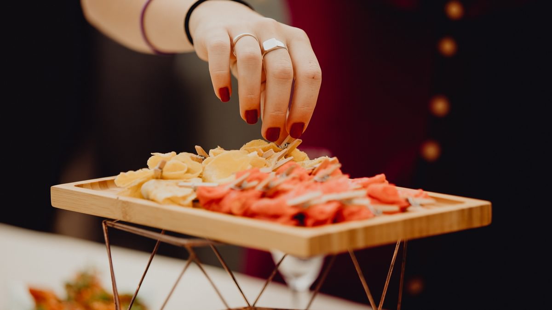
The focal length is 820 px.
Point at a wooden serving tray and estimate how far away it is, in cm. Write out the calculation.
Pixel: (273, 233)
Edge pixels: (54, 206), (488, 222)
Size in pixels = sqrt((488 - 54)^2 + (222 - 206)^2) = 434 px
Physical size: about 32.5 cm
Depth = focal length * physical size / size in pixels = 820 * 32.5 / 434 = 61.4 cm
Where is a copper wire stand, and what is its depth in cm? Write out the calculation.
Pixel: (214, 244)
Edge pixels: (108, 252), (402, 285)
Size in pixels = sqrt((402 - 108)^2 + (285 - 252)^2) = 296 px
Physical size: about 24.0 cm
Depth = focal length * physical size / size in pixels = 820 * 24.0 / 296 = 66.5 cm
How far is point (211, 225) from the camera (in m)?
0.599
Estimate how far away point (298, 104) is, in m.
0.748
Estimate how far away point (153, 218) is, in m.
0.638
